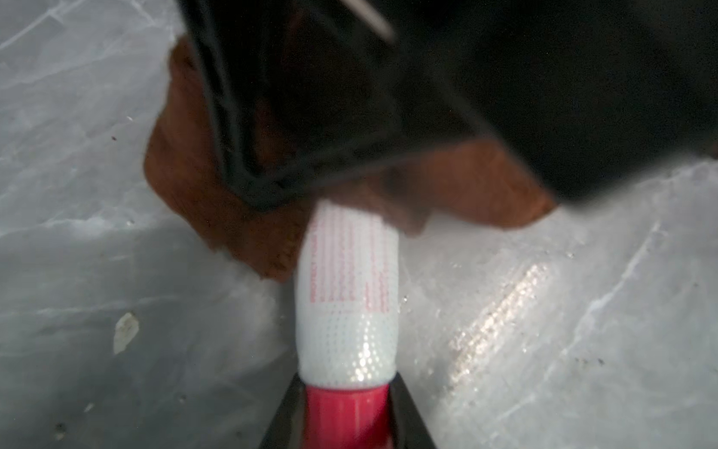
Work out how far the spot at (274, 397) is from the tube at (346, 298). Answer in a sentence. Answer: In the real scene, the spot at (274, 397) and the tube at (346, 298) are separated by 49 mm, point to point.
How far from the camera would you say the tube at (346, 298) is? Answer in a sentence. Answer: The camera's distance to the tube at (346, 298) comes out to 85 mm.
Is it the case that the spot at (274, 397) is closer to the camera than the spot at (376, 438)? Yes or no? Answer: No.
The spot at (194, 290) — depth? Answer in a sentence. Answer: The distance from the camera to the spot at (194, 290) is 109 mm.
